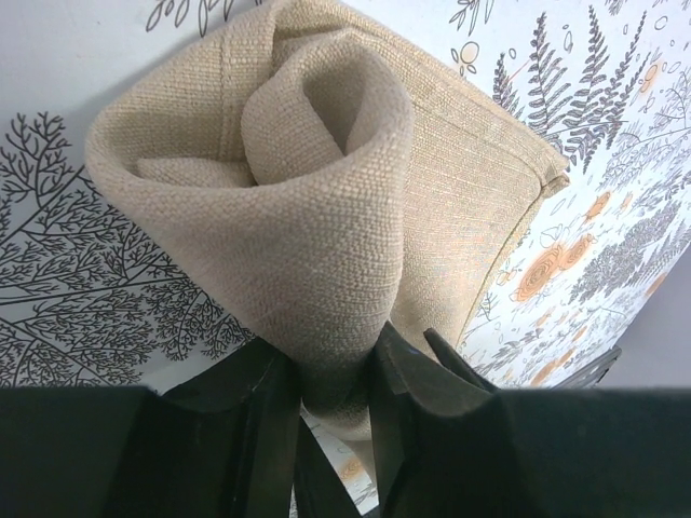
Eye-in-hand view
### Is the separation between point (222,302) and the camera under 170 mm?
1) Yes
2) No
1

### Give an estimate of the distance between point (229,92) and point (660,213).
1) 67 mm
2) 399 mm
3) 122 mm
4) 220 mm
2

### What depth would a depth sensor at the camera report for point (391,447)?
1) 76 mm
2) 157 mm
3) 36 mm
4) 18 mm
1

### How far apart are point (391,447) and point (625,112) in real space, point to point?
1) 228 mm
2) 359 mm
1

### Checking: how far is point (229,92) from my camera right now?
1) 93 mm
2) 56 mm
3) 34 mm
1

